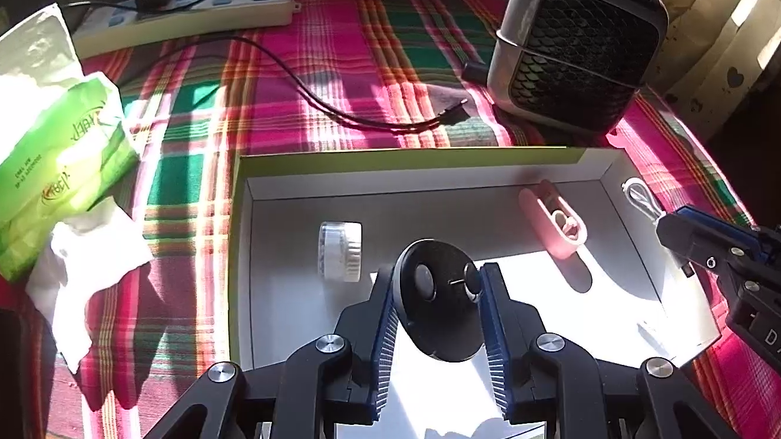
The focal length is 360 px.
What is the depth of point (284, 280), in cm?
15.9
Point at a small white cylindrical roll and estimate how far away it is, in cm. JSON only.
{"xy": [340, 251], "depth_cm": 14.9}
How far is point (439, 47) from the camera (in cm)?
33.2
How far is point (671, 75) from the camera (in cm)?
60.4
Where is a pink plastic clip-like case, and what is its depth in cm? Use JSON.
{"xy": [555, 225], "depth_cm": 19.8}
